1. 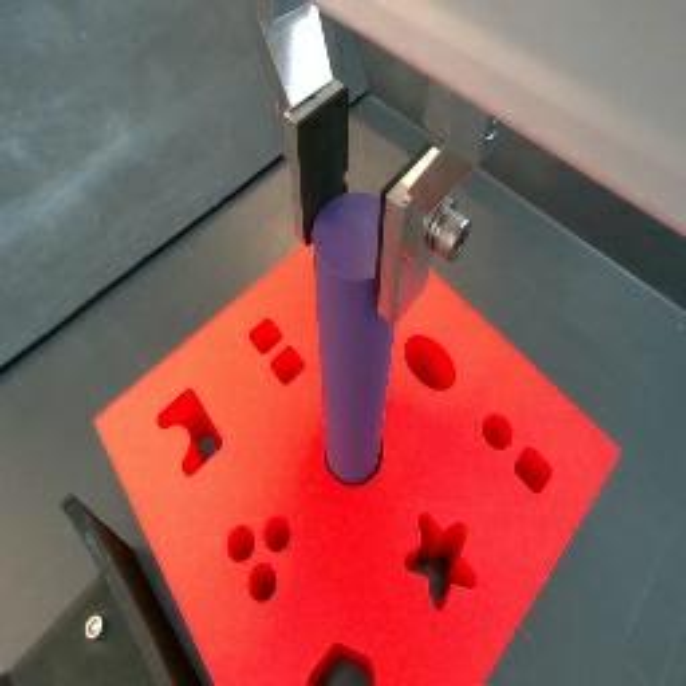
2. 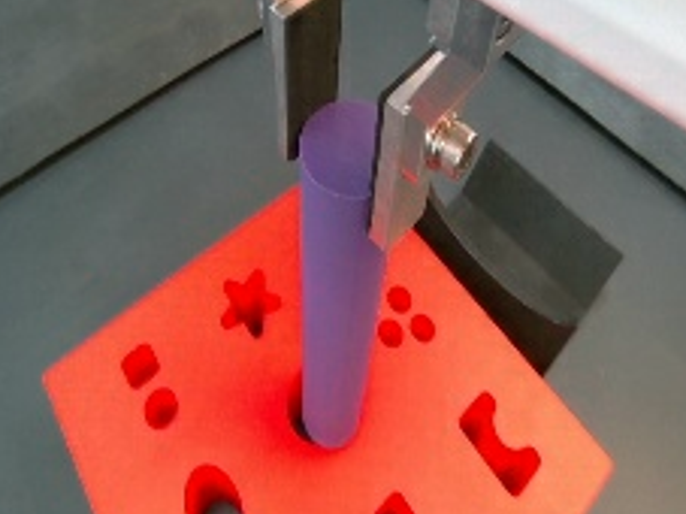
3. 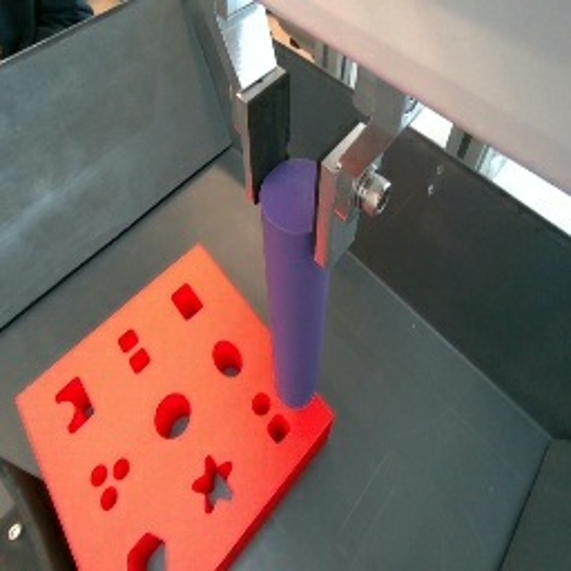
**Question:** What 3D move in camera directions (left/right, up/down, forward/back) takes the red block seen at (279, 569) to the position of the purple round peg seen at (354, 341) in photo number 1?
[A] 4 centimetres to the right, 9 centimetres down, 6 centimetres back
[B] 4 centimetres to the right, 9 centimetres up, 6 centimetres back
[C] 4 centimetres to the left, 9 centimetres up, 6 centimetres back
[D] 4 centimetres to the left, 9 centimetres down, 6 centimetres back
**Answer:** B

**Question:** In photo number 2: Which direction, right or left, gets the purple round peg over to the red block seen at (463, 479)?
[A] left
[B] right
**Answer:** B

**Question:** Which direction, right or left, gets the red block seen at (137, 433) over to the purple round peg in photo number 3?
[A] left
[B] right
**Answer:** B

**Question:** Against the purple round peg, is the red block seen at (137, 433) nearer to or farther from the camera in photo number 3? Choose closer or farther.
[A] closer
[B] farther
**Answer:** B

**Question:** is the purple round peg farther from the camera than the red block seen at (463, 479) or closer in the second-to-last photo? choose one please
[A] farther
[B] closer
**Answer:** B

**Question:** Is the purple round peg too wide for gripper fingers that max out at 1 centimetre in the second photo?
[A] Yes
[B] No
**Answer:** A

